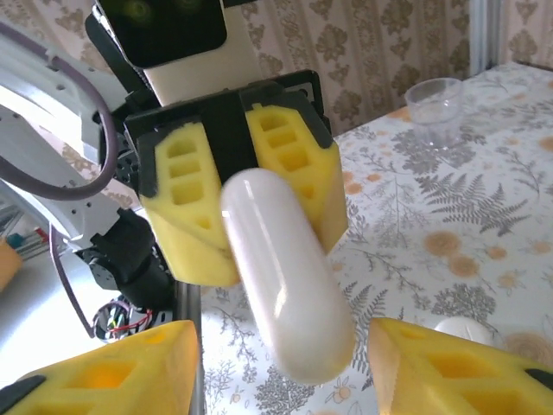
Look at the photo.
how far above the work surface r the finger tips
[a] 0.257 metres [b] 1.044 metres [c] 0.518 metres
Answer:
a
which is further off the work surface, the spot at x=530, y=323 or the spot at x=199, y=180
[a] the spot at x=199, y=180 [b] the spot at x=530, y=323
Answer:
a
